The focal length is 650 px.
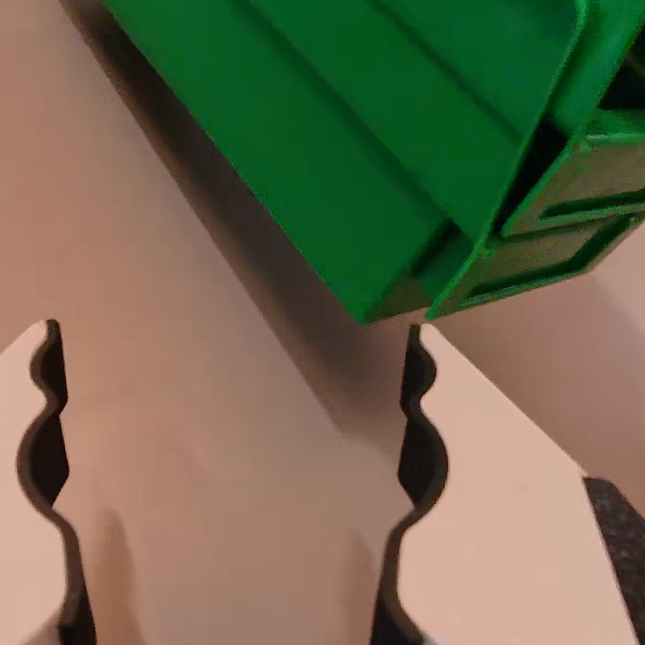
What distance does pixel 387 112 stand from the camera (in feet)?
0.598

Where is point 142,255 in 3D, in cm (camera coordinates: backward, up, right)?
(-26.9, 2.7, -7.7)

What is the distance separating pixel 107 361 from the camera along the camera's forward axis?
0.785 feet

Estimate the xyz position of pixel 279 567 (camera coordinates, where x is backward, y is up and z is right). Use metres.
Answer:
(-0.221, -0.088, -0.016)

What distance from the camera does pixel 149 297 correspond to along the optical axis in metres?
0.260

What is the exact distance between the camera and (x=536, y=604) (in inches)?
2.91

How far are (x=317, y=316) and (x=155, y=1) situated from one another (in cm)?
13.6

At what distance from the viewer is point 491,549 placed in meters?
0.081

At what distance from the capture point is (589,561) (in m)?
0.081

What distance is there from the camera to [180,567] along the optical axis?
210 millimetres

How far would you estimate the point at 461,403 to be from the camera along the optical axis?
11.0 cm

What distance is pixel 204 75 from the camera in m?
0.240

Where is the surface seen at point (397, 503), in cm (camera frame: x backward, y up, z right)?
(-25.0, -7.1, 2.7)
